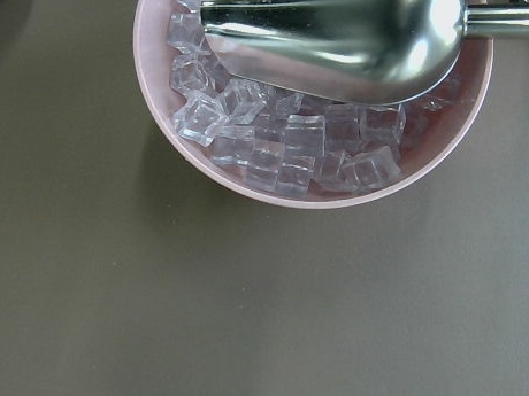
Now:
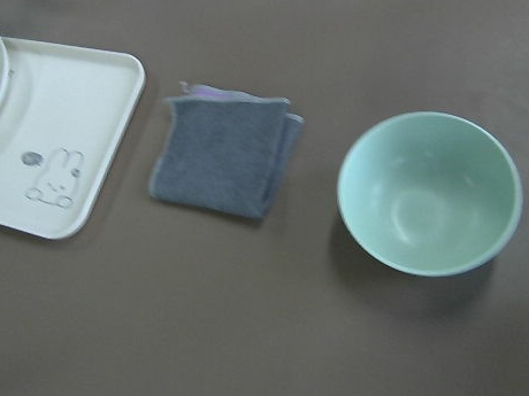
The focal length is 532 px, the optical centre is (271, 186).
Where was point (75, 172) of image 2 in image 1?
out of view
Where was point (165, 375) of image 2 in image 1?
out of view
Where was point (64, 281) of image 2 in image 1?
out of view
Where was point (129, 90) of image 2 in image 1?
out of view
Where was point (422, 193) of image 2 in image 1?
out of view
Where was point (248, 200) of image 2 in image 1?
out of view
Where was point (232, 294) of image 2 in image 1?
out of view
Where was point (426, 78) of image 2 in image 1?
out of view
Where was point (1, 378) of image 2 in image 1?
out of view
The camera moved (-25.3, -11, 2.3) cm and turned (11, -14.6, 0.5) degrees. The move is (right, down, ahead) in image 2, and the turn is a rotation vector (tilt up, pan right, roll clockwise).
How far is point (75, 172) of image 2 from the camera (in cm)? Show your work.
Same point in image 1: out of view, so can't triangulate
Depth by eye ≈ 56.5 cm
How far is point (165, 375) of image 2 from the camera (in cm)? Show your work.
Same point in image 1: out of view, so can't triangulate
Depth by eye ≈ 46.0 cm
